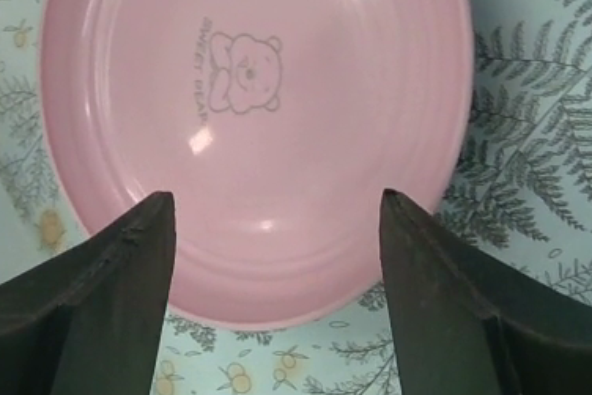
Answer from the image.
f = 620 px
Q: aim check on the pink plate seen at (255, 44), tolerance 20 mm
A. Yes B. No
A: B
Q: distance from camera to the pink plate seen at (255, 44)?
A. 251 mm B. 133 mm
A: A
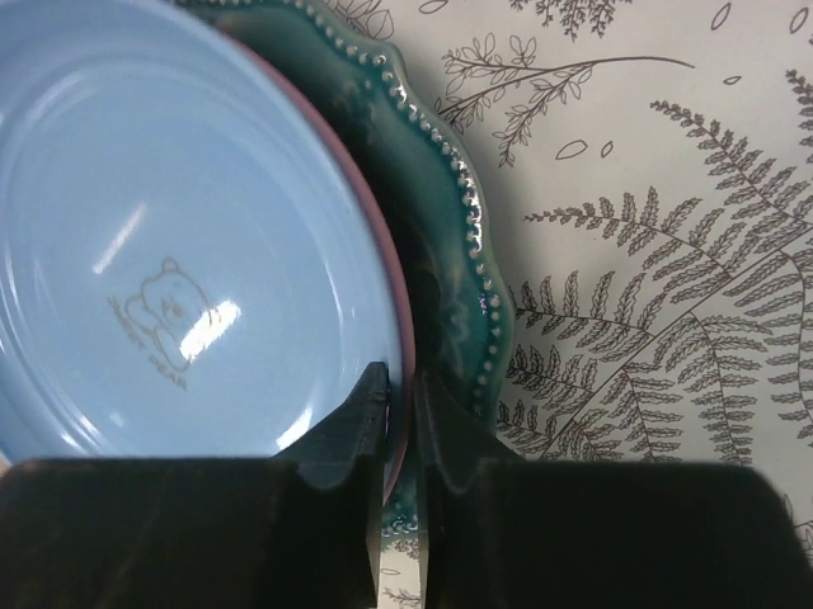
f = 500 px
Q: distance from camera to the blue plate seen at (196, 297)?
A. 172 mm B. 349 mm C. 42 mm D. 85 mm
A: A
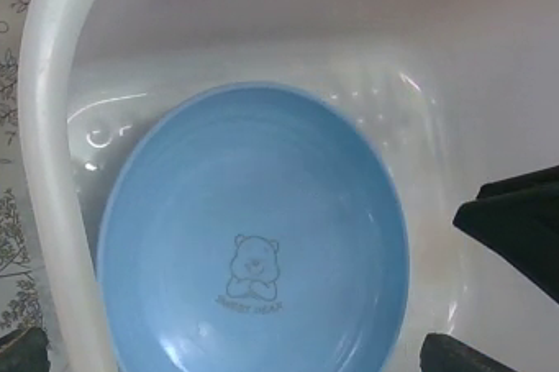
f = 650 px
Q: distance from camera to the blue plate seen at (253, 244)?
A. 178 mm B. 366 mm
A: B
